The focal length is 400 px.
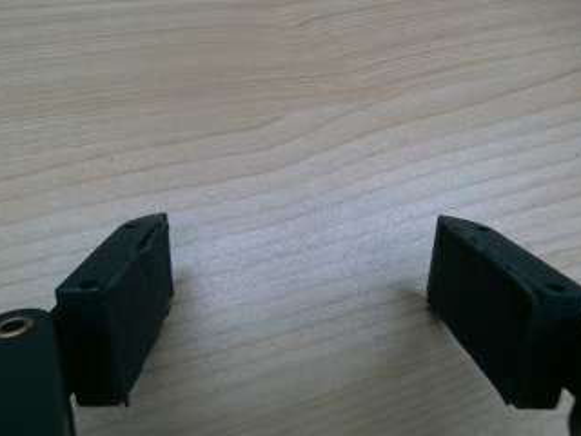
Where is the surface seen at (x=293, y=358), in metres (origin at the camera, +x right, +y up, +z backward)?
(0.001, -0.036, -0.102)

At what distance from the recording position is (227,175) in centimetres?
12.7

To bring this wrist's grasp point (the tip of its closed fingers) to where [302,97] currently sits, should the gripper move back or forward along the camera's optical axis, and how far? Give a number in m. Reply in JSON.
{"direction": "forward", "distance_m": 0.032}

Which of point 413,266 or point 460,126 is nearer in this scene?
point 413,266

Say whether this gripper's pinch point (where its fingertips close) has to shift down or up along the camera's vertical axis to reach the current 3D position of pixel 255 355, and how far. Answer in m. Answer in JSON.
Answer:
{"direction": "down", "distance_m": 0.028}

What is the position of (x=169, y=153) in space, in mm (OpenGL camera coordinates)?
(-40, 22, -129)

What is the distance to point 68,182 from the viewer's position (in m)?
0.121

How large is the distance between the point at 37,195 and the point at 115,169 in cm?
2.5

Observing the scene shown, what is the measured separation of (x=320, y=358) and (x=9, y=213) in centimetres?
10.1

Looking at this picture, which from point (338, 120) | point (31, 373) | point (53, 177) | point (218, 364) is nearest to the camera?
point (31, 373)

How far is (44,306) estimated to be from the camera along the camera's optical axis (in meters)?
0.102

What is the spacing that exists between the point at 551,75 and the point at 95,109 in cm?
17.5

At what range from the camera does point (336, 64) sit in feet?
0.511

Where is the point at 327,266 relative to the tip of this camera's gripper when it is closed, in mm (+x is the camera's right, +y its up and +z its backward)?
(9, -6, -1)

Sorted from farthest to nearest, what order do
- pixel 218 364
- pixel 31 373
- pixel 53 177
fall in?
pixel 53 177, pixel 218 364, pixel 31 373

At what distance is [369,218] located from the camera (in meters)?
0.123

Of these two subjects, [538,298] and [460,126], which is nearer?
[538,298]

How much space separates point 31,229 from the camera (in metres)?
0.112

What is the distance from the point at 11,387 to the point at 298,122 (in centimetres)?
11.5

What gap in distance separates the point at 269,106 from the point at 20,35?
107 millimetres

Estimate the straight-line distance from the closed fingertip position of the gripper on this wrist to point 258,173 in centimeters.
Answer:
2.9

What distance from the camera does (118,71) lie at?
145 mm

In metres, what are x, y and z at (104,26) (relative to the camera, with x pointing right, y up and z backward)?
(-0.077, 0.079, -0.157)

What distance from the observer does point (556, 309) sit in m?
0.064

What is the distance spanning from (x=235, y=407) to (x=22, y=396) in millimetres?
59

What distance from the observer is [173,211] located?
4.67 inches

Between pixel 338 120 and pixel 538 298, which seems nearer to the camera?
pixel 538 298
